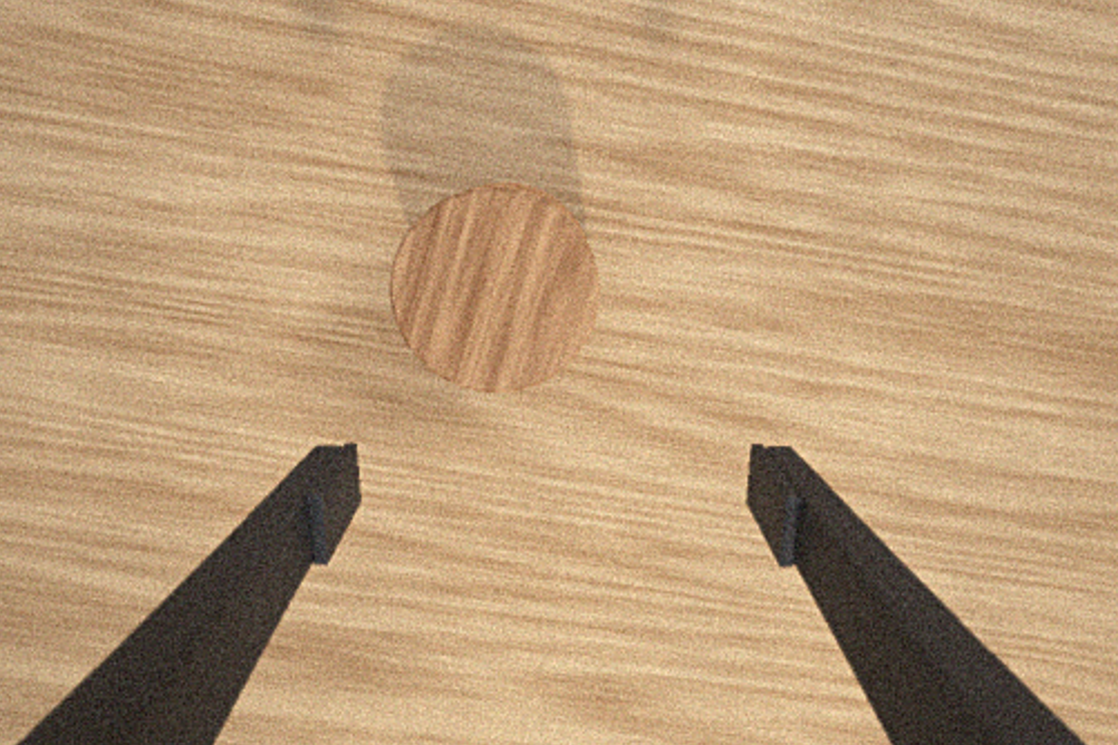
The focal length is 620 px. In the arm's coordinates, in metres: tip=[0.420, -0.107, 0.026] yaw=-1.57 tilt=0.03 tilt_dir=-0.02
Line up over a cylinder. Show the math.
Cylinder: at (496, 288)
Spot straight below the gripper: (553, 340)
Offset right in the image ≈ -0.015 m
Offset up in the image ≈ 0.027 m
Image right, in the arm's axes = (cos(yaw), sin(yaw)) = (cos(-1.57), sin(-1.57)) = (0.001, -1.000)
Image up, in the arm's axes = (-sin(yaw), cos(yaw)) = (1.000, 0.001)
Move = offset right * image right + offset up * image up = -0.015 * (0.001, -1.000) + 0.027 * (1.000, 0.001) = (0.027, 0.015) m
Target = tip + move = (0.420, -0.107) + (0.027, 0.015) = (0.447, -0.092) m
Distance to move = sqrt(0.027^2 + 0.015^2) = 0.031 m
Lined up before the move (within 0.02 m)? 0.031 >= 0.02, so no
